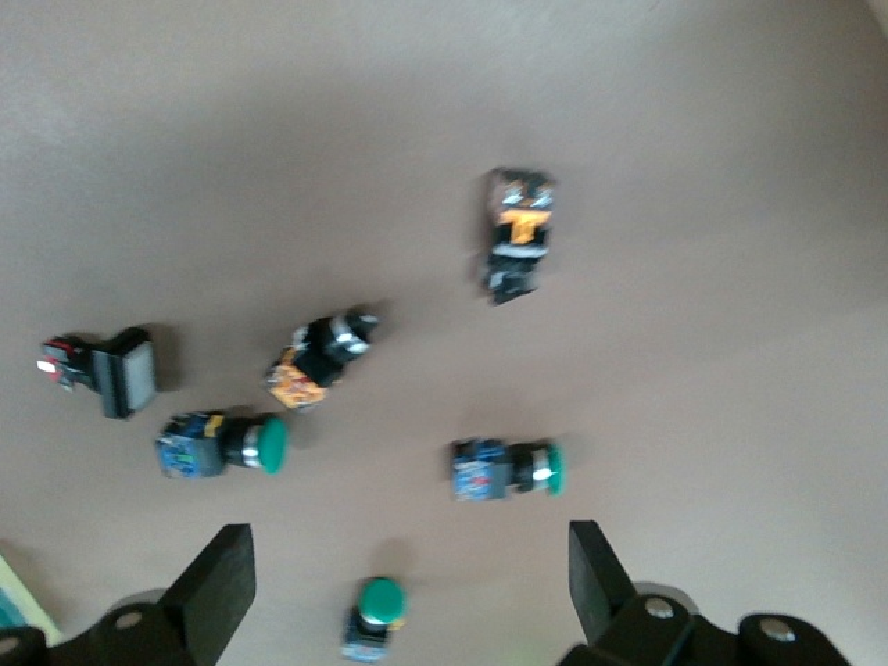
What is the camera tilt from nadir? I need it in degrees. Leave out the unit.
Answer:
27
